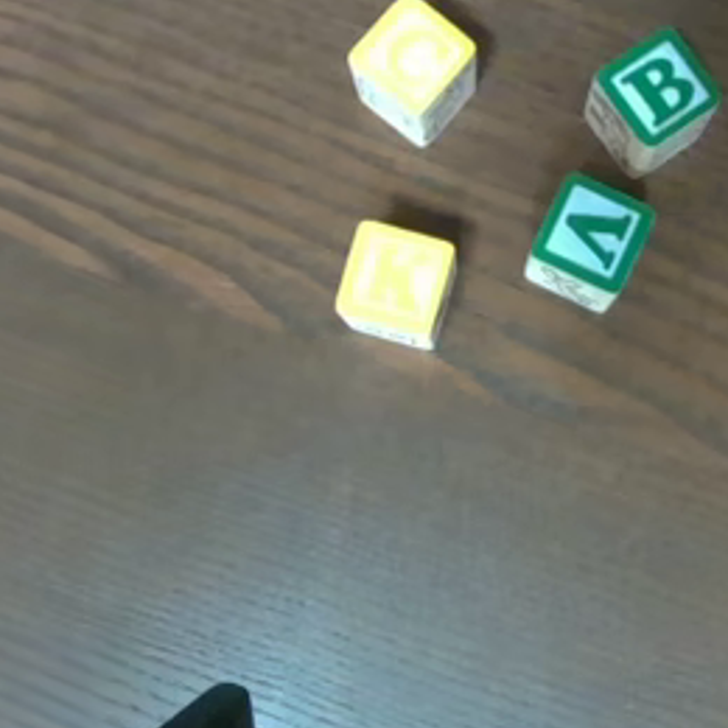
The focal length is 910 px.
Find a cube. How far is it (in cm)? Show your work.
Location: (659, 96)
Edge pixels: (601, 137), (703, 69)
Apparent span = sqrt((703 - 601)**2 + (137 - 69)**2) = 123 px
Actual span ~ 3.8 cm
Distance = focal length * actual span / apparent span = 910 * 3.8 / 123 = 28.1 cm
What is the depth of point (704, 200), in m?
0.310
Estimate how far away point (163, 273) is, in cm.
30.5
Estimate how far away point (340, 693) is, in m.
0.296
